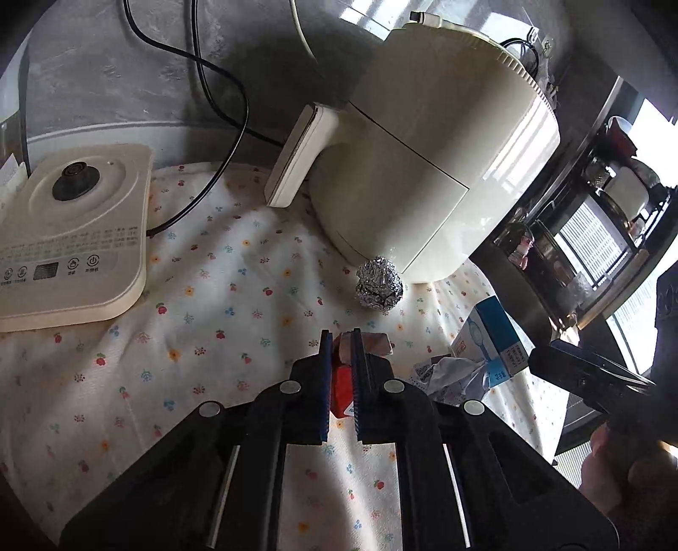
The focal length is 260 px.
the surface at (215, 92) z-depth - 233 mm
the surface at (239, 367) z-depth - 155 mm
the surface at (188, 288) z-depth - 165 mm
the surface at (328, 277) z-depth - 240 mm
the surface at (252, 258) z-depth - 221 mm
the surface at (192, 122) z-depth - 249 mm
